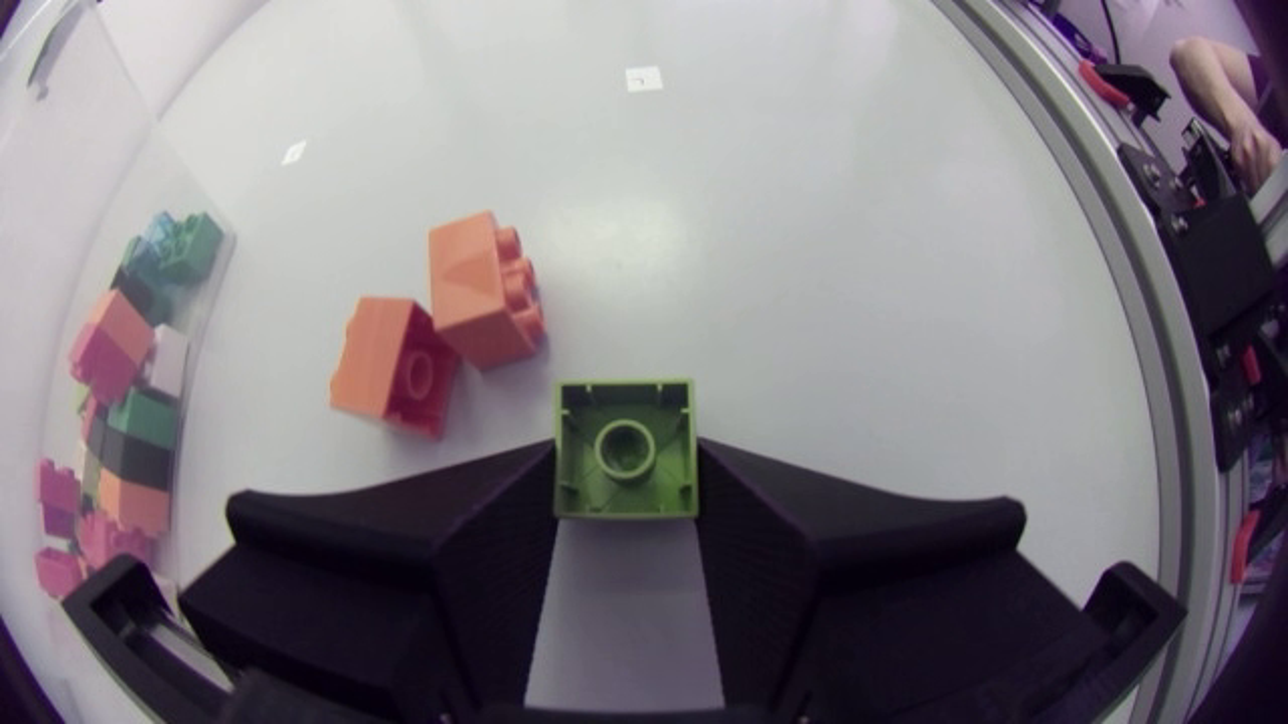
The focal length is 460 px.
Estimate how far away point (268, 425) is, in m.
0.130
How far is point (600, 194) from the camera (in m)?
0.154
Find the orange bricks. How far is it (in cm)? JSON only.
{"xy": [484, 288], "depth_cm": 10.6}
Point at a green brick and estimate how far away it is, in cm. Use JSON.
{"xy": [626, 443], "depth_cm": 10.4}
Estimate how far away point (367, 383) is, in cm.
9.9
